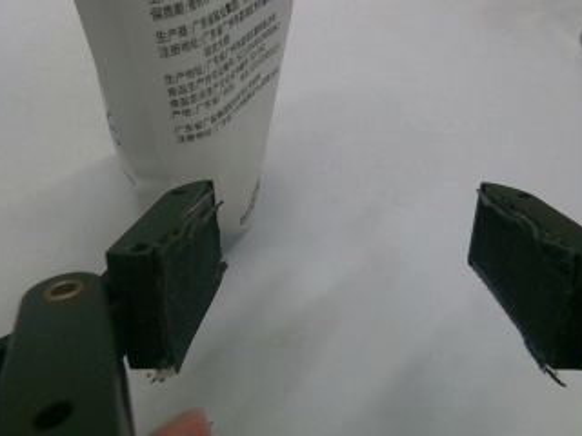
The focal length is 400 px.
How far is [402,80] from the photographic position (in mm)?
226

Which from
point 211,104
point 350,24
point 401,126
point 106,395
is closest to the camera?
point 106,395

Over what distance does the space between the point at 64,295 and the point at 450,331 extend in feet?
0.388

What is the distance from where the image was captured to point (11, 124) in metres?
0.173

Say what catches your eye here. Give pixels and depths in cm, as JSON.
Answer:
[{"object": "pouch", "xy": [199, 100], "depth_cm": 11.0}]

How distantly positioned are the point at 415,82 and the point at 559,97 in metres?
0.098

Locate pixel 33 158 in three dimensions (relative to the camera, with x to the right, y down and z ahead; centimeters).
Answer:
(-10.1, -2.3, 16.3)

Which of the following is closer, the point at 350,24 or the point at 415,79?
the point at 415,79

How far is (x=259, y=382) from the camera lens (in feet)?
0.394

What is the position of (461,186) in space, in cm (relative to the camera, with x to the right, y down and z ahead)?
(8.0, -1.5, 18.0)

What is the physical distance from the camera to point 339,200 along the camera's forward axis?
0.545 ft

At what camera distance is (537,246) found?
7.6 cm

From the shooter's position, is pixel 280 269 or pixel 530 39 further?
pixel 530 39

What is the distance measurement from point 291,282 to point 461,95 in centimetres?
16.2

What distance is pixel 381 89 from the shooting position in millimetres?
219

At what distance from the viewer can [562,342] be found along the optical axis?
0.233 ft

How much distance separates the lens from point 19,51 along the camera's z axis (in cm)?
20.1

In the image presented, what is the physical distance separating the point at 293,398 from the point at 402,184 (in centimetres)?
10.3
